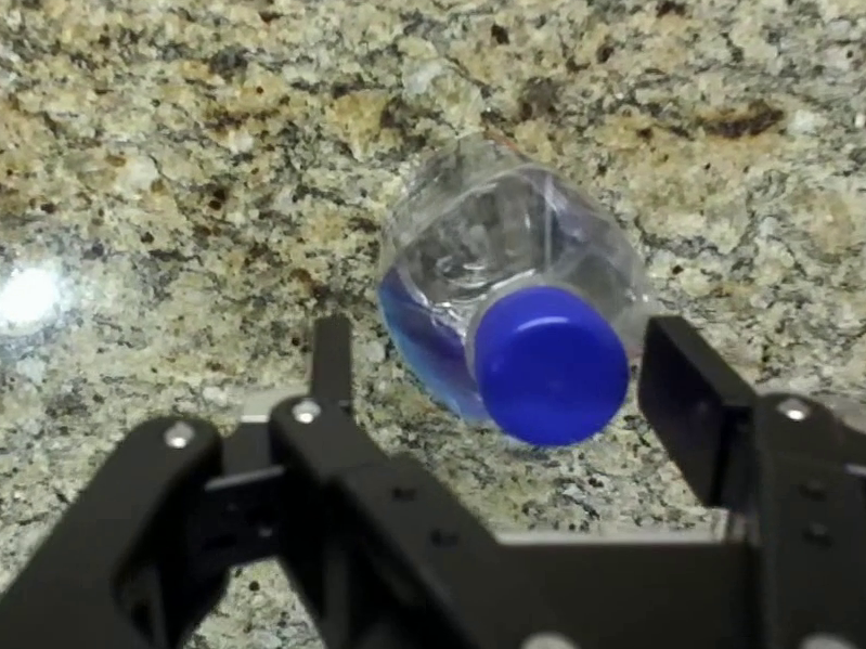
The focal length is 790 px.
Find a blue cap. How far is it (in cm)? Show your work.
Position in the image: (552, 365)
Endpoints: (512, 293), (584, 438)
Apparent size = sqrt((584 - 512)**2 + (438 - 293)**2) = 162 px
Actual size ~ 3.2 cm
Depth = focal length * actual size / apparent size = 790 * 3.2 / 162 = 15.6 cm
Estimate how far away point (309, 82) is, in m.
0.318
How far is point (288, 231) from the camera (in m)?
0.334
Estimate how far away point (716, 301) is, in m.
0.334
